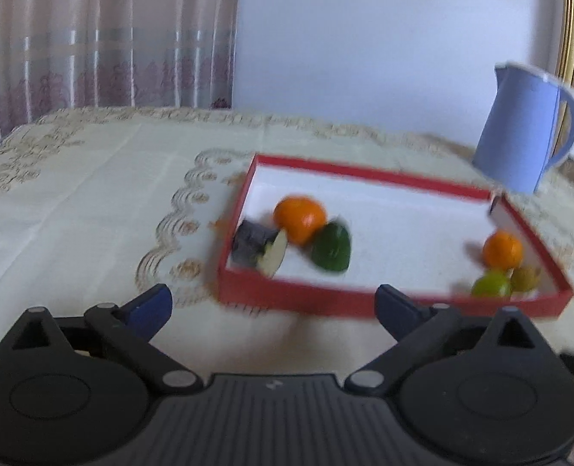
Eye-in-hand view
Looking at point column 151, row 241 and point column 89, row 436, what sits nearer the lens is point column 89, row 436.
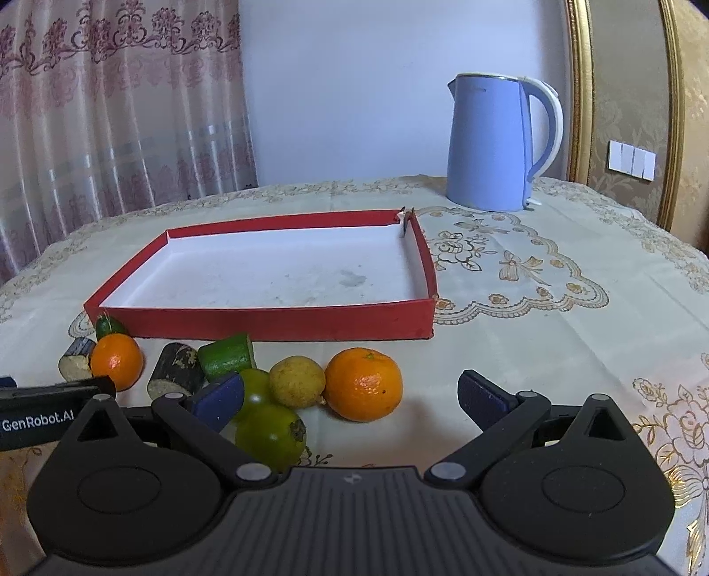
Looking at point column 114, row 210 and point column 391, row 241, what sits nearer the lens is point column 391, row 241.
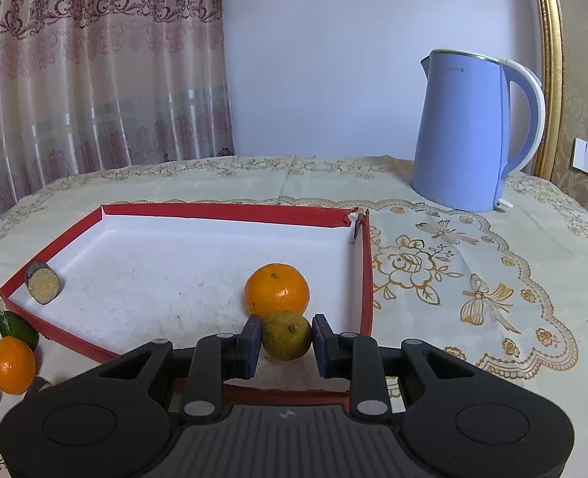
Looking at point column 223, row 94 and point column 418, row 277, what sits nearer the lens is point column 418, row 277.
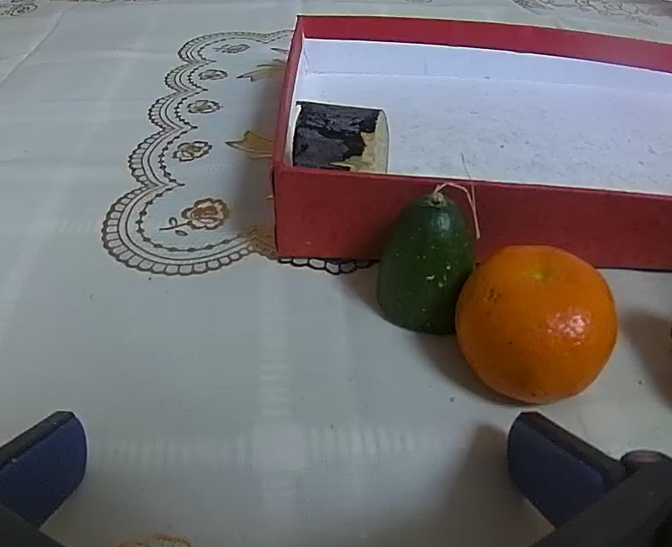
Looking at point column 567, row 499 and point column 441, row 246, what sits nearer the lens is point column 567, row 499.
